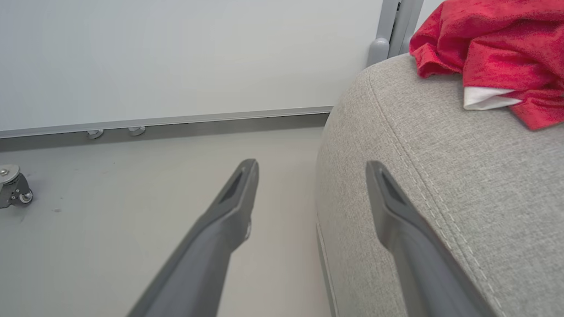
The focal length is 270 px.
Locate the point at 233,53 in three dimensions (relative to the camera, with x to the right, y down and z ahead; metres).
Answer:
(-0.092, -0.203, 0.516)

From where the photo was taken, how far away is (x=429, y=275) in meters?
0.062

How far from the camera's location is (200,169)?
0.615 metres

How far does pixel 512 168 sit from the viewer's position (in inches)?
5.78

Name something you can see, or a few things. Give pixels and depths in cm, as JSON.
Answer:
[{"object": "seat", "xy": [500, 195], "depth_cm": 14.1}]

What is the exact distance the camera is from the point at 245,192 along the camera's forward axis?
0.304 feet

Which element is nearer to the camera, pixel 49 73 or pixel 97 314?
pixel 97 314

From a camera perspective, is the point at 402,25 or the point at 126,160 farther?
the point at 126,160

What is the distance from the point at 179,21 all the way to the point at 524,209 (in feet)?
1.727

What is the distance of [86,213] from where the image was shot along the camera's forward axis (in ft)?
1.821

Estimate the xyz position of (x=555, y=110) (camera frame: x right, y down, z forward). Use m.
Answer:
(0.177, -0.030, 0.155)

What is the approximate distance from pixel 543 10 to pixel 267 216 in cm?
47.3

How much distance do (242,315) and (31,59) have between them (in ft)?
1.913

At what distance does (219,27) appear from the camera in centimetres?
47.8

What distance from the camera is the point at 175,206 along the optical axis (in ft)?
1.817

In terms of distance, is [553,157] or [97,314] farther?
[97,314]

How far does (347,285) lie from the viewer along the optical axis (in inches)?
9.24

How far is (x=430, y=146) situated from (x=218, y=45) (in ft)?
1.449
